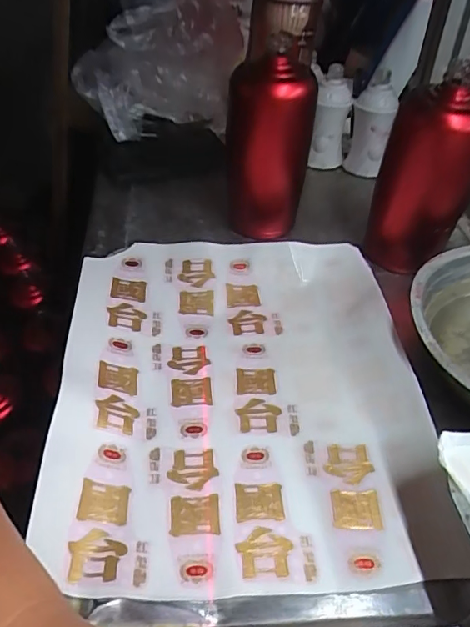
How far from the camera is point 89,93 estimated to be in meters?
0.68

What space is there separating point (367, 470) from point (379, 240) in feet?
0.85

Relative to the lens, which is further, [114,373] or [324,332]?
[324,332]

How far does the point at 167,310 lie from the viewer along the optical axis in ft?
1.48

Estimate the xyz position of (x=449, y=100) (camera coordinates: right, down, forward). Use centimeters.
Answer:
(17.9, -17.7, 41.8)

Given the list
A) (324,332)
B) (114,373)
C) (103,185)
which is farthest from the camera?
(103,185)

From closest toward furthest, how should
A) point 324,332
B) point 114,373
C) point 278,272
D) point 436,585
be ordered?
point 436,585
point 114,373
point 324,332
point 278,272

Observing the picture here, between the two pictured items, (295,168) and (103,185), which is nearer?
(295,168)

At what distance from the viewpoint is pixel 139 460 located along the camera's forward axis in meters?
0.34

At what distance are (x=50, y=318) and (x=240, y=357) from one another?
456 mm

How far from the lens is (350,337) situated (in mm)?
432

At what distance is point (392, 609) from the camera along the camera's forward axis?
0.928ft

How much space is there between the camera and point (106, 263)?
0.47 metres

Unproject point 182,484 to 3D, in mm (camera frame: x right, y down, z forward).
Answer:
(-35, 114, 335)

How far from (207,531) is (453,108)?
1.248 ft

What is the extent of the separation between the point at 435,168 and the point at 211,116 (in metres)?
0.41

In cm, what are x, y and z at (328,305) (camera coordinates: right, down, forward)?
(8.5, -0.7, 45.6)

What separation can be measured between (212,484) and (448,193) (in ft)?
1.10

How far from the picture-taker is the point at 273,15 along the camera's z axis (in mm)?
570

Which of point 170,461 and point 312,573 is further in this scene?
point 170,461

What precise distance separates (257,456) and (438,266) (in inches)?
9.15

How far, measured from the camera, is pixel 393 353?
1.353ft

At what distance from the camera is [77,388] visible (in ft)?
1.16
